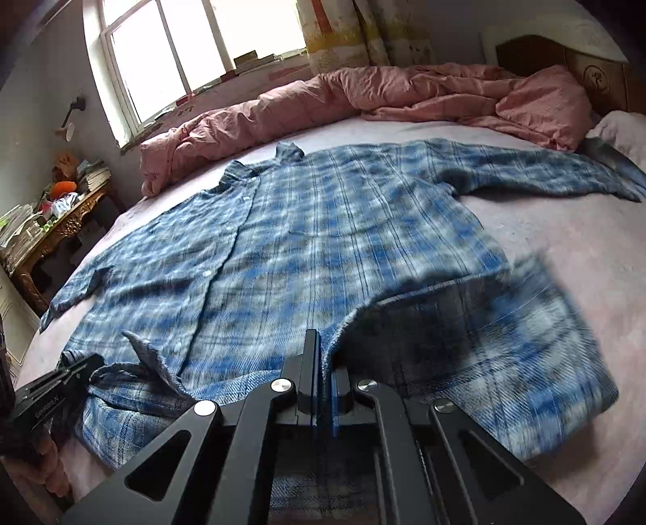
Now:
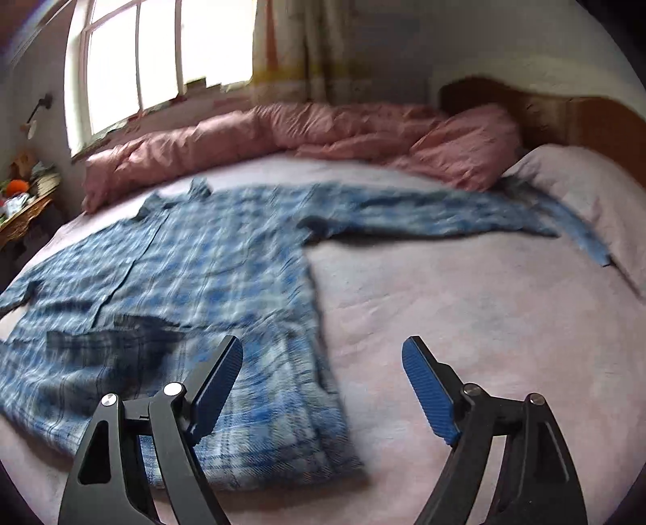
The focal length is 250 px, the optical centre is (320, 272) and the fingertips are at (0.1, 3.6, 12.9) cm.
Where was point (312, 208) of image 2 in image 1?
[441, 161]
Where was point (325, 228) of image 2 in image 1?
[465, 182]
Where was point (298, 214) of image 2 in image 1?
[434, 167]
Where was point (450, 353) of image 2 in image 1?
[608, 300]
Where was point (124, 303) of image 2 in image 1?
[244, 274]
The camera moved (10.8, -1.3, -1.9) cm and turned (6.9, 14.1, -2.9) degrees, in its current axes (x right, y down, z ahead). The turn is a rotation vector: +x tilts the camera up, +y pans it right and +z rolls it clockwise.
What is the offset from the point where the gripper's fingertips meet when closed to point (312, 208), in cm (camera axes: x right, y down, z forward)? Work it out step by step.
Match in image 1: (441, 161)
Lens distortion: too large to triangulate
Estimated depth ≈ 36.1 cm
Right of the camera ≈ -1.2 cm
Down from the camera ≈ -9.6 cm
From the fingertips = (right, down, depth) - fingertips = (-1.2, -9.6, 36.1) - (0.1, 3.6, 12.9) = (-1.3, -13.2, 23.2) cm
Would the fingertips close on that exact spot? no
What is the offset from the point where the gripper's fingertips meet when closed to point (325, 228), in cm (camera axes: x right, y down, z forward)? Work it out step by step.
Match in image 1: (465, 182)
Lens distortion: too large to triangulate
Estimated depth ≈ 31.5 cm
Right of the camera = (x - centre x) * depth / focal length = (325 - 320) * 31.5 / 250 = 0.6 cm
Down from the camera = (y - centre y) * depth / focal length = (228 - 272) * 31.5 / 250 = -5.5 cm
From the fingertips = (right, down, depth) - fingertips = (0.6, -5.5, 31.5) - (0.1, 3.6, 12.9) = (0.5, -9.1, 18.6) cm
Would the fingertips close on that exact spot? no
